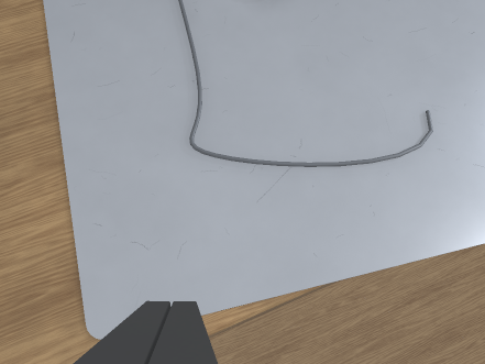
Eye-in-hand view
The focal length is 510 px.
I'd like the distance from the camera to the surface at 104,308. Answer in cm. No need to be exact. 36 centimeters or so.
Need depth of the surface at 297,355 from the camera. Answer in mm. 1169 millimeters or so.
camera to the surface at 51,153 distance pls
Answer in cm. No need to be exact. 41 centimeters from the camera.
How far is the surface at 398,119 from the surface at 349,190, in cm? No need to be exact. Roughly 8 centimeters.
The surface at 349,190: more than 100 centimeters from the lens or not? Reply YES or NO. NO.
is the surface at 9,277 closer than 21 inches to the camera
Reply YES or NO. YES.
